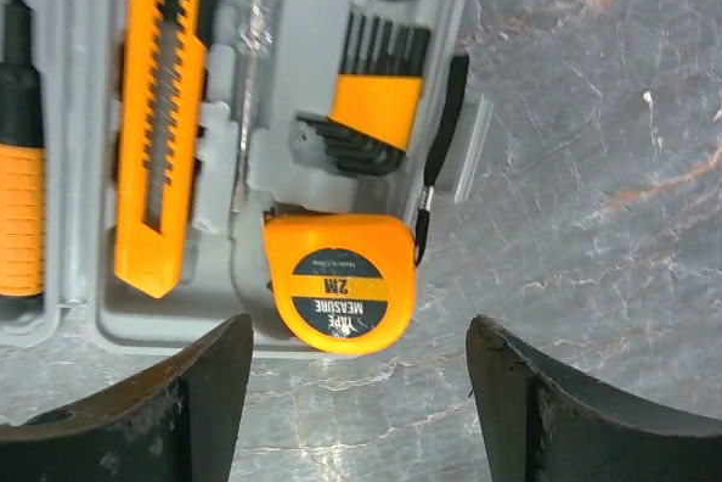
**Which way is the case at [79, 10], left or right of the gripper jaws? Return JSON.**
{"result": "left"}

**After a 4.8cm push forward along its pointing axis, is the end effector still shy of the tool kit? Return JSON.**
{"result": true}

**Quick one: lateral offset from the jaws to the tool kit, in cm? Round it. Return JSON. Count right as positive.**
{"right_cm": -5}

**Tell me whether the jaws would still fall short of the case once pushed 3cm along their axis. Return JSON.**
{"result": true}

